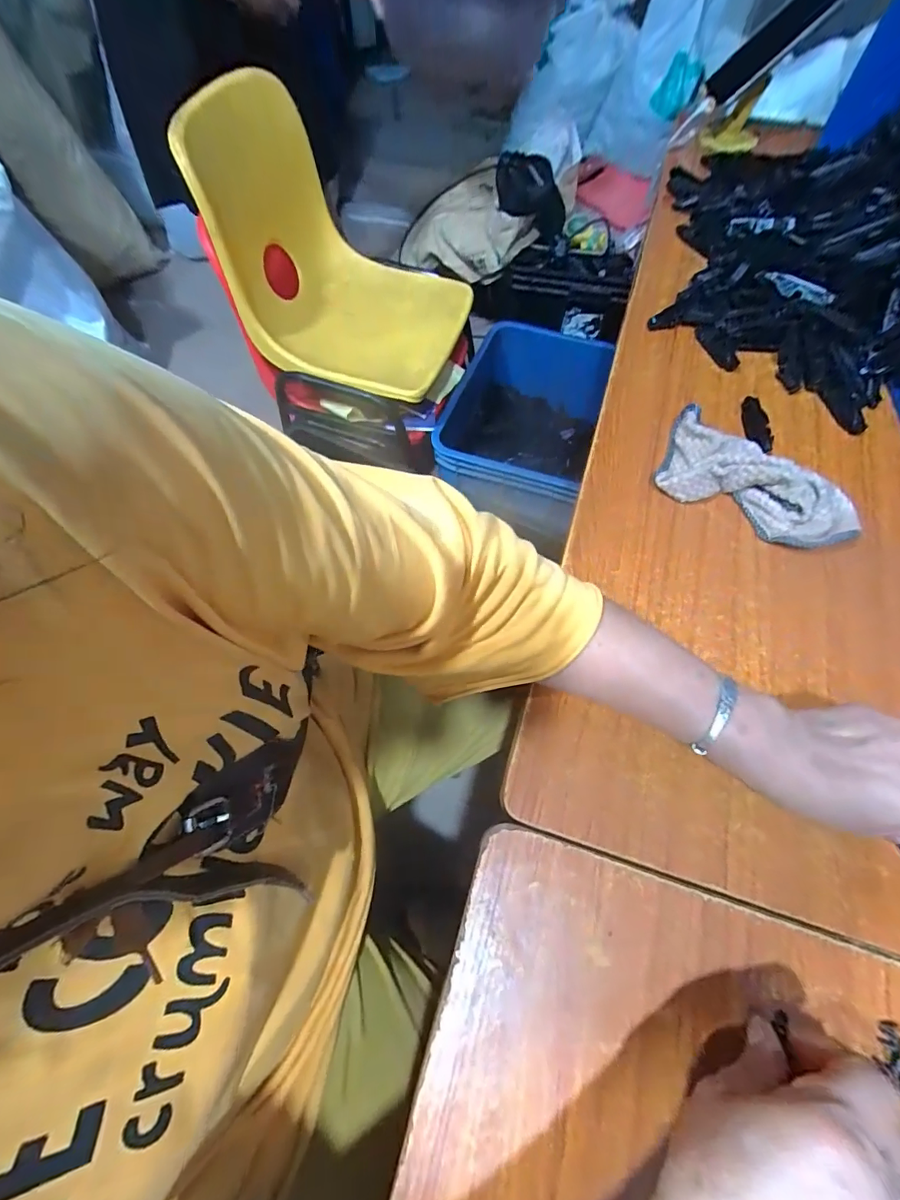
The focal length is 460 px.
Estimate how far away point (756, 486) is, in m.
0.42
